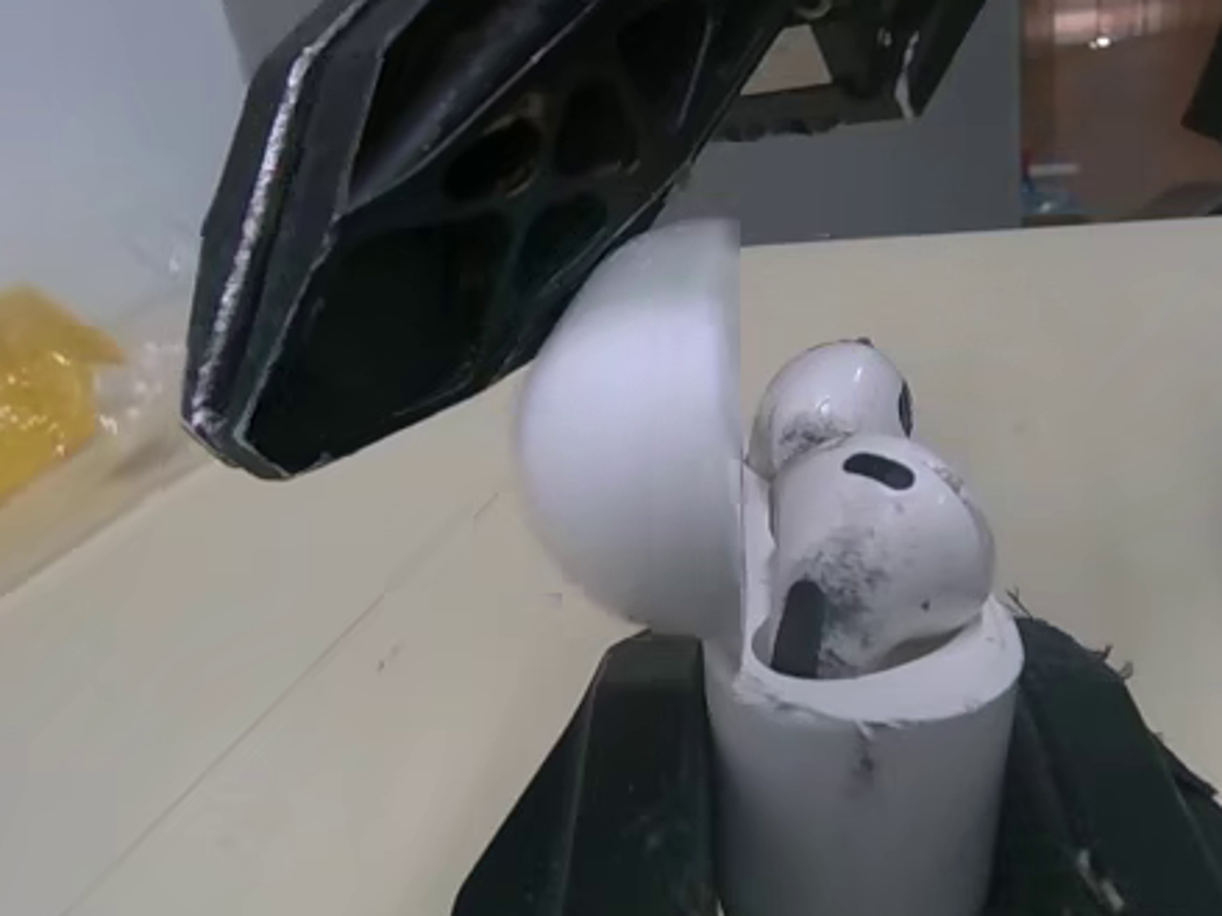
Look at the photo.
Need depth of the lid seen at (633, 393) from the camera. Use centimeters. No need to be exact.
7
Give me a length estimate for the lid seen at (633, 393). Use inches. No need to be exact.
1
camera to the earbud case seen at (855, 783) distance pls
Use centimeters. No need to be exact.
7
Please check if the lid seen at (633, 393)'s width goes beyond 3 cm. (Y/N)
N
